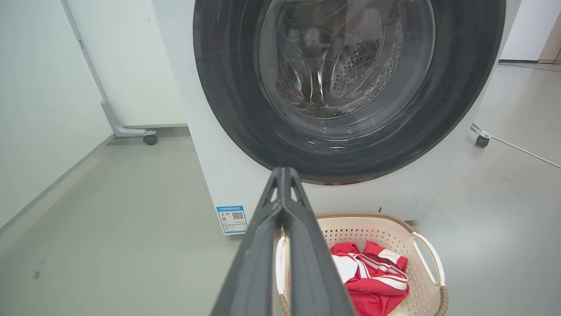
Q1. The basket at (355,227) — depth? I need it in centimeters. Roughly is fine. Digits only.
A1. 52

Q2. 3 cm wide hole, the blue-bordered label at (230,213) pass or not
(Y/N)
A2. N

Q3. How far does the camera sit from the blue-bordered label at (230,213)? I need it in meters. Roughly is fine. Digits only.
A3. 0.58

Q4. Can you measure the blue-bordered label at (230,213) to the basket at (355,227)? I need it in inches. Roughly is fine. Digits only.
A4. 13

